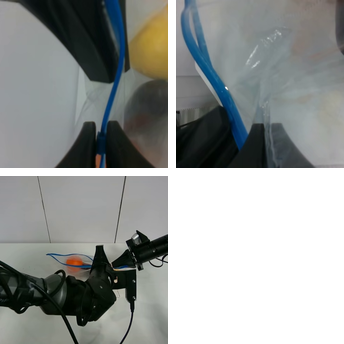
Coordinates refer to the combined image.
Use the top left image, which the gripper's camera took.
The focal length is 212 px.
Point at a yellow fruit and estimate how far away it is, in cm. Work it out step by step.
Location: (164, 45)
Edges: (159, 78), (163, 8)
Size in the image = √((163 - 159)² + (78 - 8)²) = 70 px
True size ≈ 7.1 cm
Depth = focal length × true size / size in the image = 212 × 7.1 / 70 = 21.5 cm
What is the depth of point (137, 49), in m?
0.22
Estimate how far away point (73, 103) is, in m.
0.51
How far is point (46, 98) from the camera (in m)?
0.48
